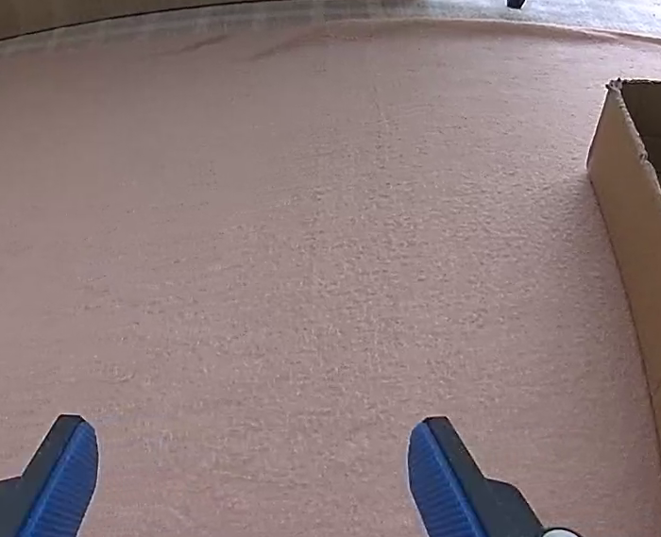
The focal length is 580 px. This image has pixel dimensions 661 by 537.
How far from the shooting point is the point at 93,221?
0.320 m

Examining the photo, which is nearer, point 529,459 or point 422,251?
point 529,459

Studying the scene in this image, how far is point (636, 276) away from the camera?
26.0cm

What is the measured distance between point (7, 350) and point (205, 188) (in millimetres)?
145

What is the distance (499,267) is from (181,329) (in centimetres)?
16.1

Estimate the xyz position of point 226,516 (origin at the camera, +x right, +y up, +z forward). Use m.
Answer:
(-0.040, -0.101, 0.219)

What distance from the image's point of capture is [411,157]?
1.111 ft

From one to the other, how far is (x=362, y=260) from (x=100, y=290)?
13.7 centimetres

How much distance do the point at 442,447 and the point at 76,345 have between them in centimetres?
22.2

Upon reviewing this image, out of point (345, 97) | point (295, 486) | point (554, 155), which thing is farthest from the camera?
point (345, 97)

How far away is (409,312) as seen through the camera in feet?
0.903

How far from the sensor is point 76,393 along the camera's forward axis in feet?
0.832

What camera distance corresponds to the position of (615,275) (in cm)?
28.3

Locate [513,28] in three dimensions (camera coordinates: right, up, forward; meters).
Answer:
(0.150, 0.188, 0.421)

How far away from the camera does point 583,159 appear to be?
1.097 feet

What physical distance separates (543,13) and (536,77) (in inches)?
4.46

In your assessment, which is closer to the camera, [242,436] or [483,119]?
[242,436]

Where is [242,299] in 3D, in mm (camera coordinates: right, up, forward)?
(-43, -15, 284)

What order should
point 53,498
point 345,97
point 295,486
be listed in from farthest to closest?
point 345,97 > point 295,486 > point 53,498

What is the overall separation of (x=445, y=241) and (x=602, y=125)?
0.114 metres

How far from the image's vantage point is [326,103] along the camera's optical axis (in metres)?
0.372

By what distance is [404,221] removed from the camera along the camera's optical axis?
309 mm

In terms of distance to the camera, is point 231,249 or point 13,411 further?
point 231,249
